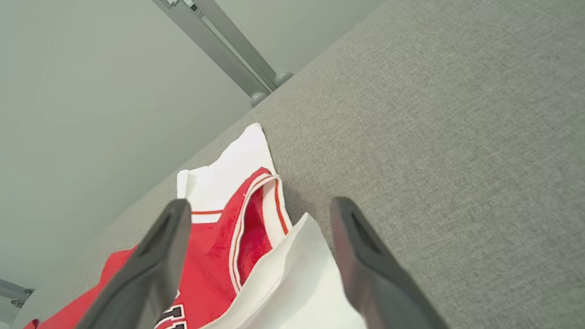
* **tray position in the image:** Not in this picture.
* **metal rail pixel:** 198,11
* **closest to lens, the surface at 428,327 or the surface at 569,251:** surface at 428,327
